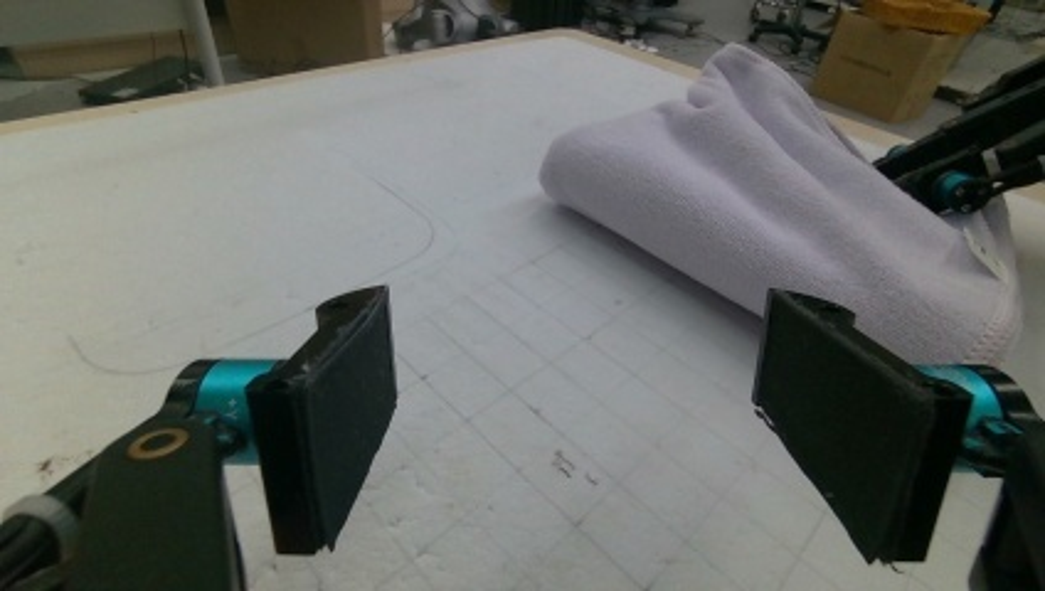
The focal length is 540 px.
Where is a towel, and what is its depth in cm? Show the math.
Pixel: (787, 195)
Edges: (633, 114), (1017, 331)
Apparent size = √((1017 − 633)² + (331 − 114)²) = 441 px
Physical size ≈ 17.3 cm
Distance = focal length × physical size / apparent size = 540 × 17.3 / 441 = 21.2 cm
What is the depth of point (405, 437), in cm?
16.8
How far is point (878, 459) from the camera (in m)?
0.072
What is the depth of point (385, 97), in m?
0.383
